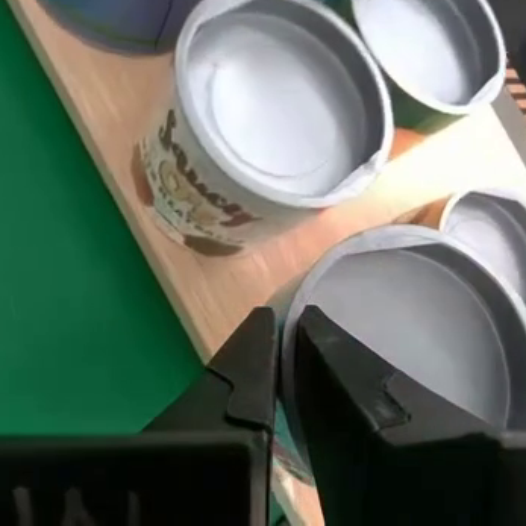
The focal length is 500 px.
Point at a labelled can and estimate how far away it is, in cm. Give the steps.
Location: (263, 147)
Opposite edges: (172, 92), (377, 172)
Span in the image = sqrt((377 - 172)^2 + (172 - 92)^2) = 220 px
Actual span ≈ 5.7 cm
Depth = focal length * actual span / span in the image = 500 * 5.7 / 220 = 13.0 cm
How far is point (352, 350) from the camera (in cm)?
8.4
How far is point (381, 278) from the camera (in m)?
0.122
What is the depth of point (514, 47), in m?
1.806
